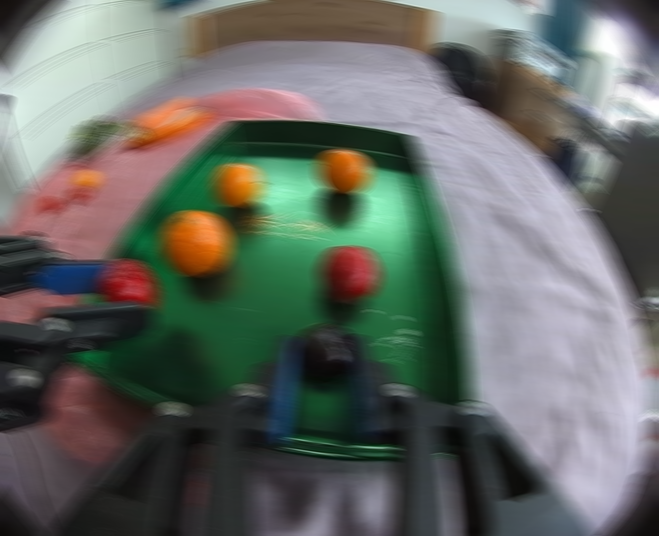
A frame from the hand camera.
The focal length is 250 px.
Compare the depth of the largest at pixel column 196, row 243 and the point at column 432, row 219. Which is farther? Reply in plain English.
The point at column 432, row 219 is the farther one.
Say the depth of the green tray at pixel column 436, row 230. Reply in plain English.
Somewhere near 6.3 inches.
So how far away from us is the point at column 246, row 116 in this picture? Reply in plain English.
13.3 inches.
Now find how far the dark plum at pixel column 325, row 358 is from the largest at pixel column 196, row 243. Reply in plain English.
Roughly 3.8 inches in a straight line.
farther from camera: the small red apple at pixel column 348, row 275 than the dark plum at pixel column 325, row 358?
yes
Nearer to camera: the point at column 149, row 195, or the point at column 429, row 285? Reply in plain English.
the point at column 429, row 285
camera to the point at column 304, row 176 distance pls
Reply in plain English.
It's roughly 9.2 inches from the lens.
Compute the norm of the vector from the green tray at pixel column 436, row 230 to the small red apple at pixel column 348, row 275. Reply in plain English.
About 3.1 inches apart.
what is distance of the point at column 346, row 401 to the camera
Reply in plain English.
It's roughly 4.6 inches from the lens.
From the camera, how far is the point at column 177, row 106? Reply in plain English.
Depth: 15.2 inches.
